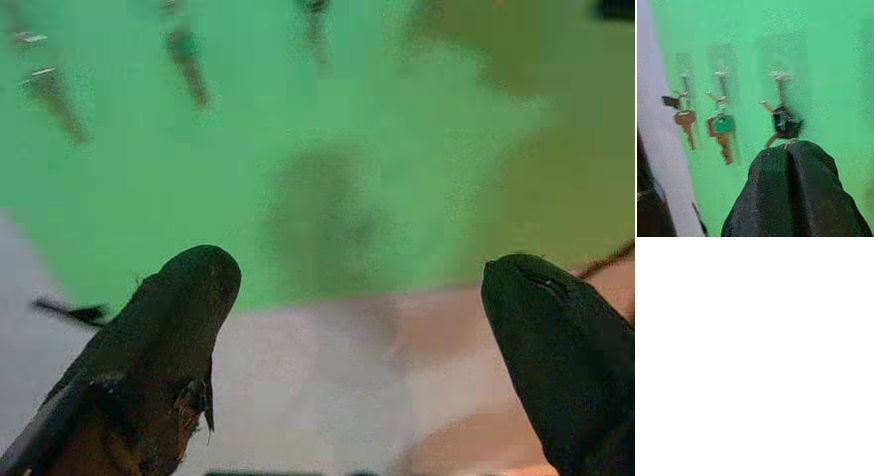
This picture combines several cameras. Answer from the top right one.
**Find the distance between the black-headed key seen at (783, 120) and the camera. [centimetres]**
around 17.4 cm

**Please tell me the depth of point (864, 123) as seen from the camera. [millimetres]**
around 130 mm

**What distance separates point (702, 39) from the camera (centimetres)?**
around 26.3 cm

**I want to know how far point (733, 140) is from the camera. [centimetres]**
around 26.7 cm

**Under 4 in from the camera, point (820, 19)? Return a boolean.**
false

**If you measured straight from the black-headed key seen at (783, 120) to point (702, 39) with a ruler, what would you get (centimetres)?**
around 13.2 cm

